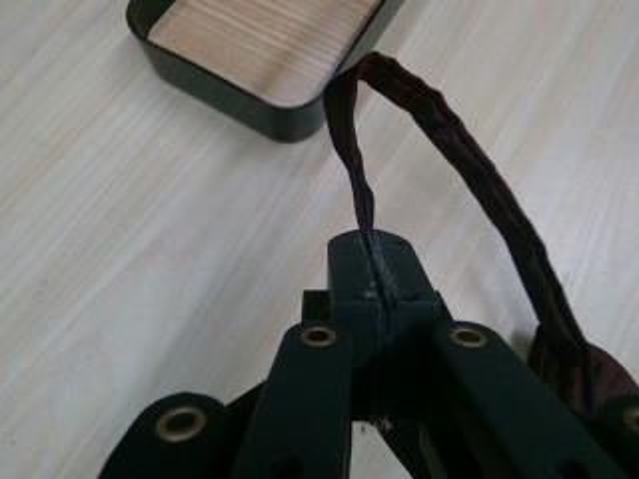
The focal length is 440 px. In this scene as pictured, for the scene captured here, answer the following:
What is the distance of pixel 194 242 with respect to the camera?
0.640 ft

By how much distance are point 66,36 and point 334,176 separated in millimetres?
155

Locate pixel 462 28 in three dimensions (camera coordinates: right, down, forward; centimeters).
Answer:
(7.8, -11.5, 23.4)

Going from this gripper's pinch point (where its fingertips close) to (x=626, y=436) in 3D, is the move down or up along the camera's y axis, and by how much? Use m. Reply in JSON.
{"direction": "down", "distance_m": 0.018}

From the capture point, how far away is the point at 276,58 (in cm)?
21.3

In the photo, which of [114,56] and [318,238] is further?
[114,56]

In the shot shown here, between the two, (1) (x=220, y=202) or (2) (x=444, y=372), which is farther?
(1) (x=220, y=202)

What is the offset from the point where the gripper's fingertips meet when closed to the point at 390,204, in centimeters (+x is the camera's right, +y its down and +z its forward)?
(2.2, -2.4, 9.1)

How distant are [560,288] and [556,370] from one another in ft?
0.117

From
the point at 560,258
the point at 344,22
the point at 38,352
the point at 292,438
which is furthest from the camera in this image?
the point at 344,22

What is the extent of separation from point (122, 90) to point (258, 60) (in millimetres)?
69

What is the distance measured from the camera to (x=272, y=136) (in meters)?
0.207

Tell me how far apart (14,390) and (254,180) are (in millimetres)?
131

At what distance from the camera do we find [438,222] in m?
0.203

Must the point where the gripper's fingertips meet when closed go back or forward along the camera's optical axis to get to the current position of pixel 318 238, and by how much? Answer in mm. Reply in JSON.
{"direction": "forward", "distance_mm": 85}

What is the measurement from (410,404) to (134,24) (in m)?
0.197

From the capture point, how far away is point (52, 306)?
0.606ft

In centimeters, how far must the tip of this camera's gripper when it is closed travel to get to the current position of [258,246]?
9.1

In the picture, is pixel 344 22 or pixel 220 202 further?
pixel 344 22

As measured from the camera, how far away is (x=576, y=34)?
237mm

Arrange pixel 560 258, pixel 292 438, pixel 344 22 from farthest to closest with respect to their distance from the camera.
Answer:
pixel 344 22 → pixel 560 258 → pixel 292 438

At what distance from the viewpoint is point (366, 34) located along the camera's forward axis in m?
0.200

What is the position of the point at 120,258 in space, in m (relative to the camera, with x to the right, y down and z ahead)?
(-0.087, 0.008, 0.192)

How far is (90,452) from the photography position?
17.0 centimetres

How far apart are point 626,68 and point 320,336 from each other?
0.254m

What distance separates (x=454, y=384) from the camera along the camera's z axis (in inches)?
2.57

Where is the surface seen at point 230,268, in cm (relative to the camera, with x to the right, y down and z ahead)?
(-3.9, 1.3, 19.2)
